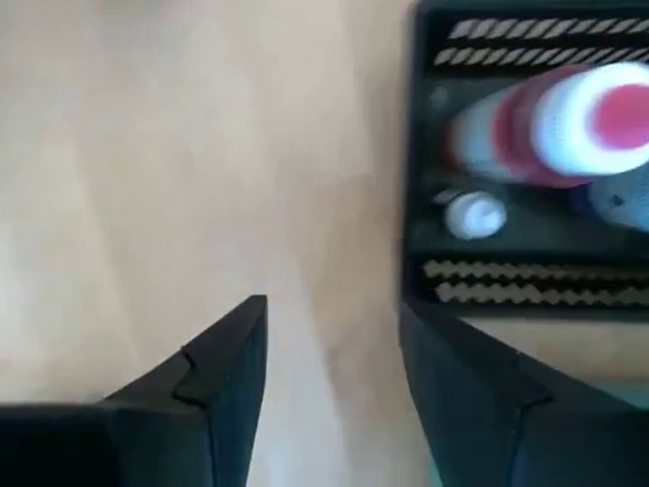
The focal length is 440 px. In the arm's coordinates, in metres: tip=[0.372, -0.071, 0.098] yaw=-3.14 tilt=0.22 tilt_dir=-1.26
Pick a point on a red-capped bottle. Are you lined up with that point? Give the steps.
Red-capped bottle: at (598, 115)
Where the gripper would land: (333, 246)
Error right in the image ≈ 0.063 m
Error up in the image ≈ 0.050 m
Image right, in the arm's axes = (cos(yaw), sin(yaw)) = (cos(-3.14), sin(-3.14)) = (-1.000, -0.002)
Image up, in the arm's axes = (-sin(yaw), cos(yaw)) = (0.002, -1.000)
Move = error right × image right + error up × image up = 0.063 × (-1.000, -0.002) + 0.050 × (0.002, -1.000) = (-0.063, -0.050) m
Target = tip + move = (0.372, -0.071) + (-0.063, -0.050) = (0.309, -0.121) m
Distance to move = √((-0.063)² + (-0.050)²) = 0.080 m
Lined up (within 0.02 m)? 0.080 ≥ 0.02, so no
